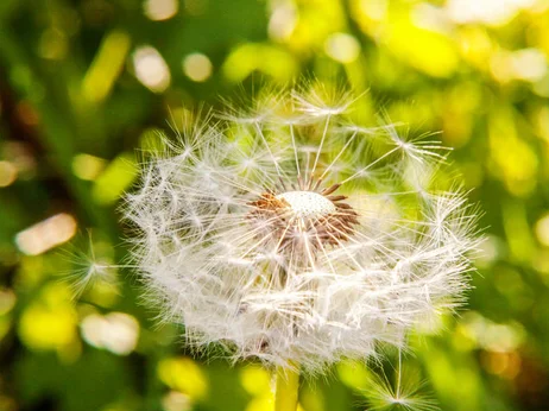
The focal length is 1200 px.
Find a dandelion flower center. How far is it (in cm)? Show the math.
Pixel: (304, 216)
Edges: (250, 214), (358, 219)
Apparent size = sqrt((358 - 250)^2 + (219 - 214)^2) = 108 px
Physical size: about 1.4 cm
Distance = focal length * physical size / apparent size = 1200 * 1.4 / 108 = 15.6 cm
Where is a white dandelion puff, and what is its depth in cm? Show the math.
Pixel: (297, 233)
Edges: (126, 216), (473, 250)
Apparent size = sqrt((473 - 126)^2 + (250 - 216)^2) = 349 px
Physical size: about 4.6 cm
Distance = focal length * physical size / apparent size = 1200 * 4.6 / 349 = 15.8 cm
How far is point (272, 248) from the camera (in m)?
0.150
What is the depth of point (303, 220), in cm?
15.1
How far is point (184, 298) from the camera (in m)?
0.151
